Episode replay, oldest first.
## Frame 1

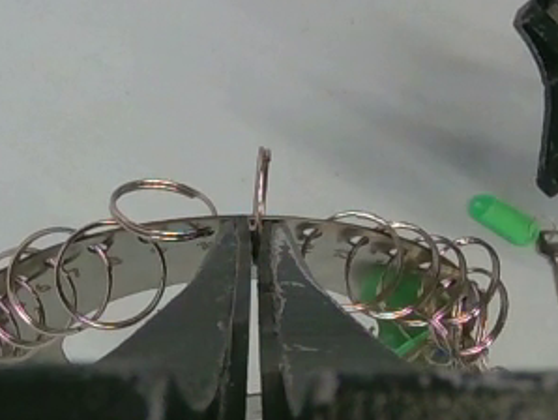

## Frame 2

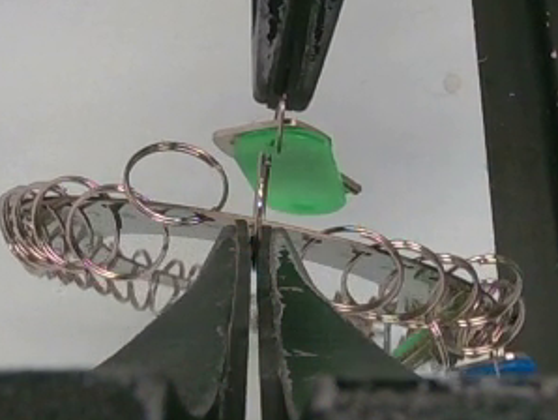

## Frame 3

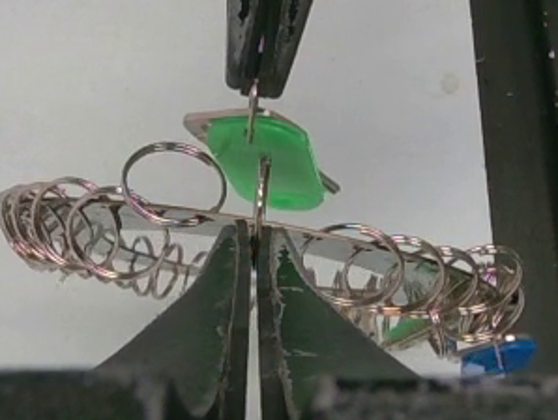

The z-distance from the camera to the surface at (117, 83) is 47 cm.
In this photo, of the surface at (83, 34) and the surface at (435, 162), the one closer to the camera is the surface at (435, 162).
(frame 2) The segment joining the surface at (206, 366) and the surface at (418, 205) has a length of 34 cm.
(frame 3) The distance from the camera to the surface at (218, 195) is 43 cm.
